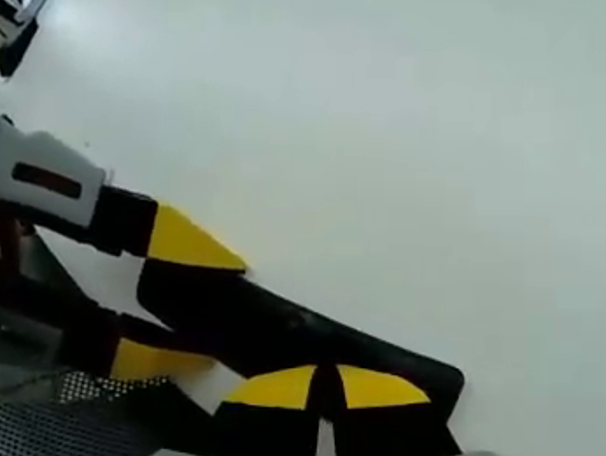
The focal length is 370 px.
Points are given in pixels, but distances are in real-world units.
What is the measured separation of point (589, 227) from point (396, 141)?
0.091 m

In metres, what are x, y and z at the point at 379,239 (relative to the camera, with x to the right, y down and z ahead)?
(0.031, 0.005, 0.148)

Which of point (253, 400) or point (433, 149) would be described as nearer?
point (253, 400)

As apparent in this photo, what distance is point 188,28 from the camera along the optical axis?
0.223m

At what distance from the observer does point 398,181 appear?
0.149 m

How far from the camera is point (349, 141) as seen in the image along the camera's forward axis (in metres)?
0.160

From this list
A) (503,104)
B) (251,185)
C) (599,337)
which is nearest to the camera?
(599,337)

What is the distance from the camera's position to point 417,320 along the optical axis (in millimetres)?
136

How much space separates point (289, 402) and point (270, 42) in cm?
18.1

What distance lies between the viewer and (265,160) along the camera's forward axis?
0.574 ft

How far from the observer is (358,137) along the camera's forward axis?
15.9 centimetres

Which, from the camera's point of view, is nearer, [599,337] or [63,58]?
[599,337]

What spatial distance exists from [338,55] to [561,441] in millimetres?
206

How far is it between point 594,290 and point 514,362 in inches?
1.70

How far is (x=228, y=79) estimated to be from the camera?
0.196m

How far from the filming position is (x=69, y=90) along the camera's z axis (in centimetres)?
28.0

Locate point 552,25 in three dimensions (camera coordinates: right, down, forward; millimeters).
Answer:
(121, -97, 130)

